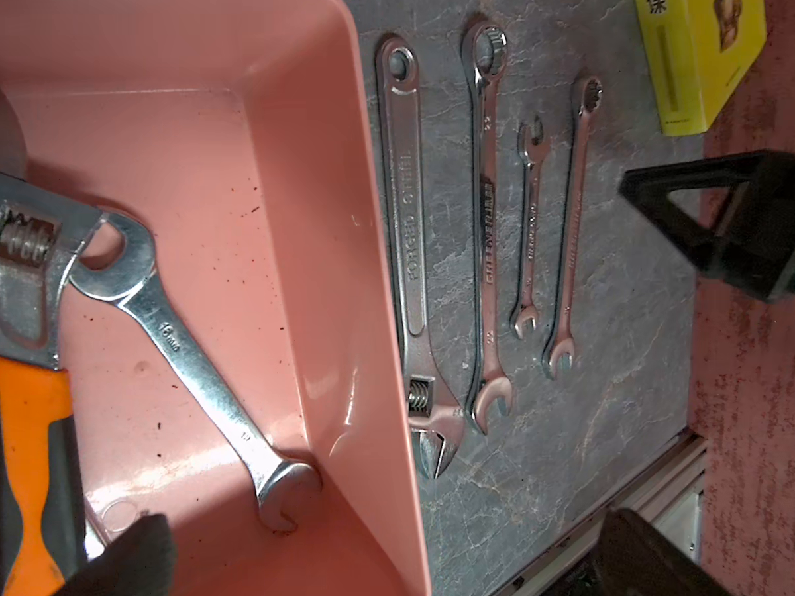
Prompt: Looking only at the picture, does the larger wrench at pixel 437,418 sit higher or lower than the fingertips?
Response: higher

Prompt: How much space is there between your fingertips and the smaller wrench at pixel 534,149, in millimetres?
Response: 293

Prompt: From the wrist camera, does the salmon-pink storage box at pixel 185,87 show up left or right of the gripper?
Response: left

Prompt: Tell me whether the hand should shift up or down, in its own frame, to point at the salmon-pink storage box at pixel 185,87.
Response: up

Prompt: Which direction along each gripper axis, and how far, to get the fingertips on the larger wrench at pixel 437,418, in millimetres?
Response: right: 33, down: 115 and forward: 156

